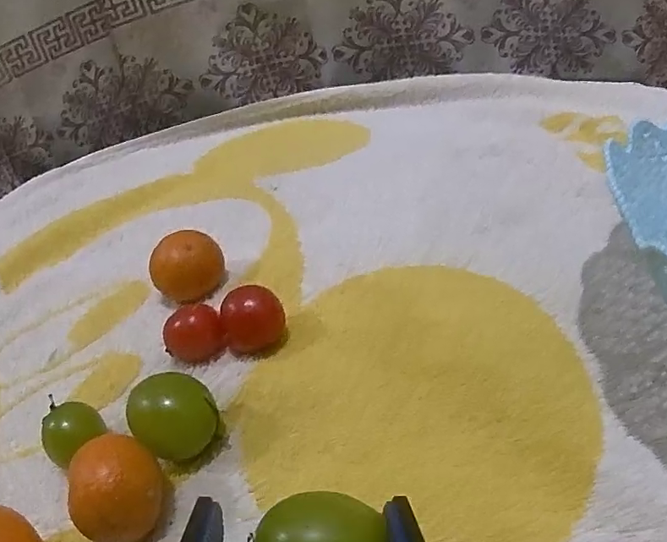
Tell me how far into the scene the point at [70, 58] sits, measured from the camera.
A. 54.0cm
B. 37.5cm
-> A.
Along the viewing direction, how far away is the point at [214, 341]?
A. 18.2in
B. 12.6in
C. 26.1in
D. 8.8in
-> D.
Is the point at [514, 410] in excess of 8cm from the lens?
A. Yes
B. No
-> A.
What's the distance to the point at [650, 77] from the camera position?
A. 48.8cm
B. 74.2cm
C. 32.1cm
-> A.
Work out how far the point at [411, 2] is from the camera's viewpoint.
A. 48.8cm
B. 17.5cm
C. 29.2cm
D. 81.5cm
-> A.
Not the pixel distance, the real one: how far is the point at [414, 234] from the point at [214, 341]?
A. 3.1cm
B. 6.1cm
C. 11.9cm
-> C.
